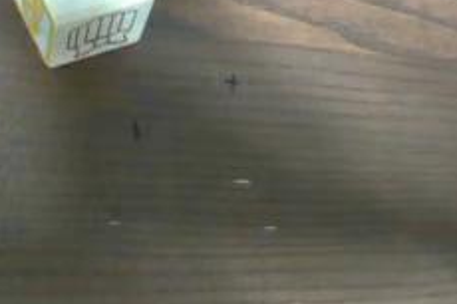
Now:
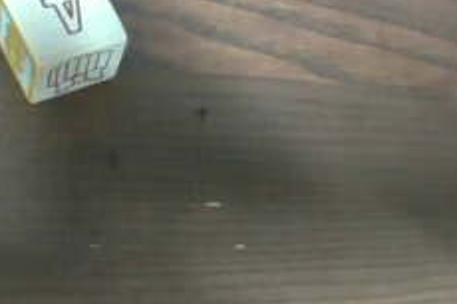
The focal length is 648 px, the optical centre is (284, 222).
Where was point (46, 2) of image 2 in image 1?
out of view
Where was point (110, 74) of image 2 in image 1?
[134, 37]
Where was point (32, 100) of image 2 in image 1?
[50, 64]
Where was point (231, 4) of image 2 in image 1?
out of view
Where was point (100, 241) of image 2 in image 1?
[120, 218]
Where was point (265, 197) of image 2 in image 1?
[297, 175]
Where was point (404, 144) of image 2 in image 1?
[446, 121]
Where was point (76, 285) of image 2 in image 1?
[94, 265]
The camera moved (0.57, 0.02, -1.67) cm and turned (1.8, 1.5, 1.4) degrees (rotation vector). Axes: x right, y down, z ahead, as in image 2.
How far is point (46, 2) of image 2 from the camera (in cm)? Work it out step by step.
Match in image 1: out of view, so can't triangulate
Depth: about 19.2 cm
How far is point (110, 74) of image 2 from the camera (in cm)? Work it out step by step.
Match in image 1: (134, 37)
Lens distortion: small
Without the rotation = (134, 37) rotated by (-1.8, -1.5, -1.4) degrees = (113, 62)
Shift in y = 62 - 74 = -12 px
Pixels from centre = 62 - 222 = -160 px
Depth = (focal length * move down - pixels from centre * move ahead) / shift = (648 * 0.02 - (-160) * (-1.67)) / (-12) = (12.96 - 267.2) / (-12) = -254.24 / (-12) = 21.2 cm
